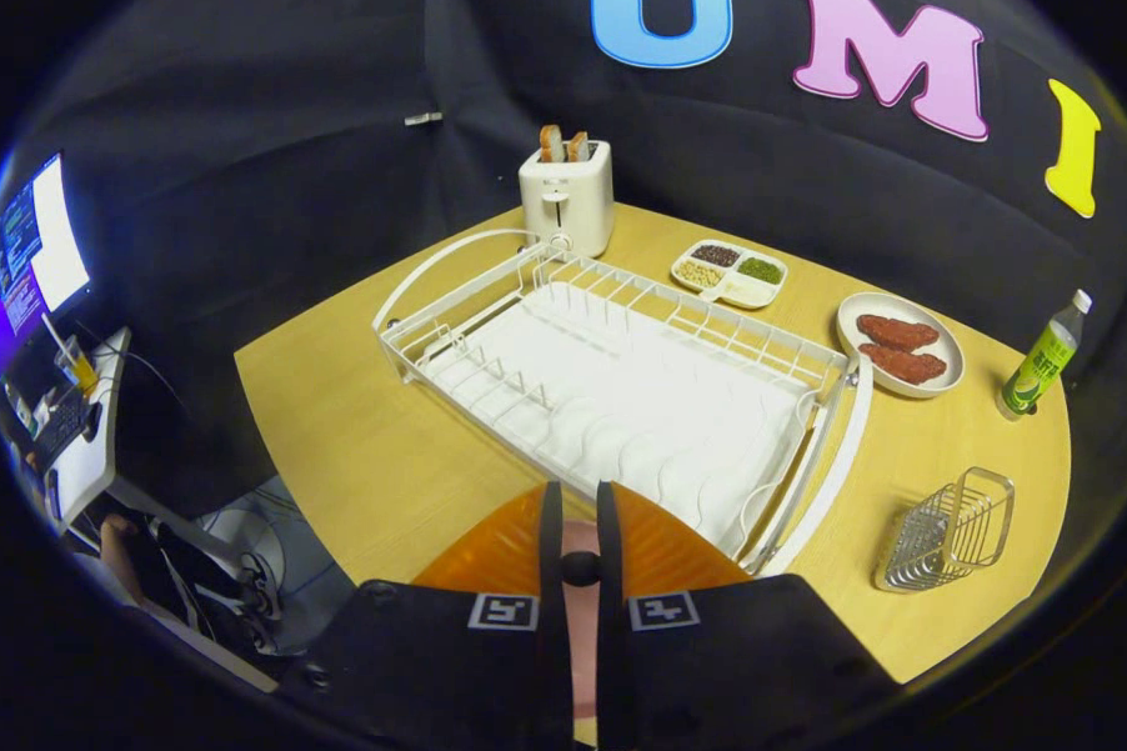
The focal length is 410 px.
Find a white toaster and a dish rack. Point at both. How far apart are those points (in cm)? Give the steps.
White toaster: at (565, 189), depth ≈ 52.0 cm
Dish rack: at (649, 391), depth ≈ 38.9 cm
Gap in the image plane ≈ 29.4 cm
Depth gap = 52.0 − 38.9 = 13.1 cm
Straight-line distance = √(gap in the image plane² + depth gap²) = √(29.4² + 13.1²) = 32.2 cm
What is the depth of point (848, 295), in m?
0.525
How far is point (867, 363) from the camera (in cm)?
25.7
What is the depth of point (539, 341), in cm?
45.9
